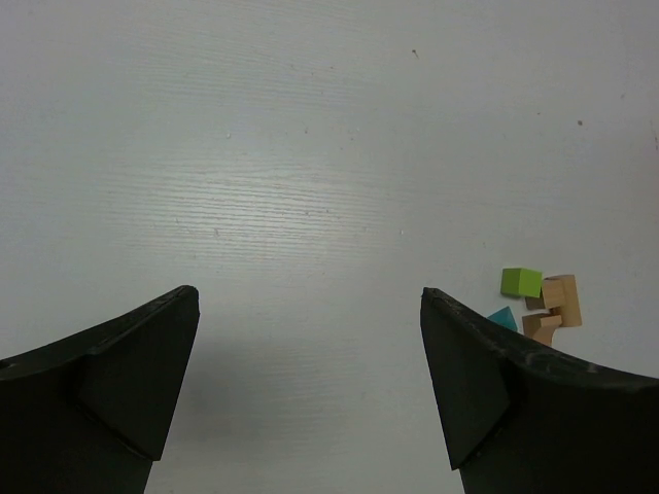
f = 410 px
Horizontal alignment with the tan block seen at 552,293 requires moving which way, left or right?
Hmm, right.
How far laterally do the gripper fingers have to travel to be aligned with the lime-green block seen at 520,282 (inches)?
7.6 in right.
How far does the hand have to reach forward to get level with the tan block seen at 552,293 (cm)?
Something like 13.3 cm.
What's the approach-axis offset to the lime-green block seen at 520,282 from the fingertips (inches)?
Approx. 5.4 in.
